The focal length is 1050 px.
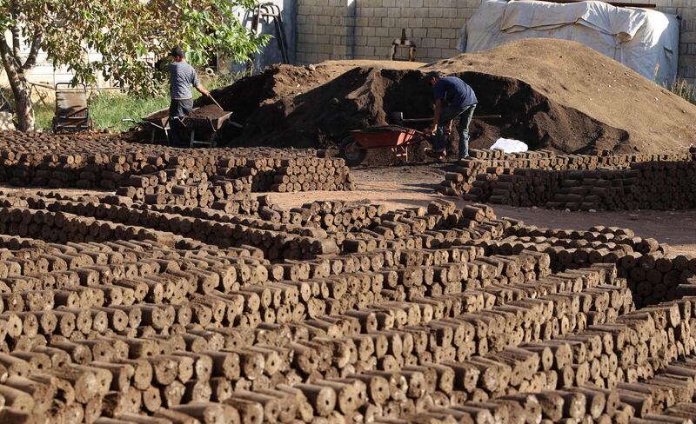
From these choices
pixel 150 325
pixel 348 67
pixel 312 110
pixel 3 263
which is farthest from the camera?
pixel 348 67

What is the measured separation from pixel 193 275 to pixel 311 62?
26.0m

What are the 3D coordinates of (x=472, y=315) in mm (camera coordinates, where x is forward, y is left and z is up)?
(6590, -786, -654)

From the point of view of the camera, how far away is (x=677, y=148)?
20.6 metres

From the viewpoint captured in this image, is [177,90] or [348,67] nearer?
[177,90]

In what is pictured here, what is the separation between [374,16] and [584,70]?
9782mm

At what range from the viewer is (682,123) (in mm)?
22188

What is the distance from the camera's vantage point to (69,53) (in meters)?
18.9

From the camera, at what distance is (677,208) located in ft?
50.2

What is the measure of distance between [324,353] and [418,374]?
579 millimetres

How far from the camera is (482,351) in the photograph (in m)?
6.49

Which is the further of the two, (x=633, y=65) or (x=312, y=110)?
(x=633, y=65)

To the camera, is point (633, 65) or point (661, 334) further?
point (633, 65)

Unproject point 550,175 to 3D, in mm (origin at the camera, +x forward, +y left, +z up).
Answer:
(15266, -2949, 526)

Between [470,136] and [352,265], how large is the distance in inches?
497

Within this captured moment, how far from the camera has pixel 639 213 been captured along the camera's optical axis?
1470cm

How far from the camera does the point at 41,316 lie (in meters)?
6.12

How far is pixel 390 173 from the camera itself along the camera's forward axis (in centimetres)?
1897

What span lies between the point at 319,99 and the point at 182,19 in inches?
167

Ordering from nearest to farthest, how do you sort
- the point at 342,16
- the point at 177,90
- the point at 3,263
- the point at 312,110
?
the point at 3,263, the point at 177,90, the point at 312,110, the point at 342,16

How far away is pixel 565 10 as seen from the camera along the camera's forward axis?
27203 mm

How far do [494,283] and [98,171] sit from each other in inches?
332

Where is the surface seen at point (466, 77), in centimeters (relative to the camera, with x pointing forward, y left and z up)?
(2152, -244, 276)
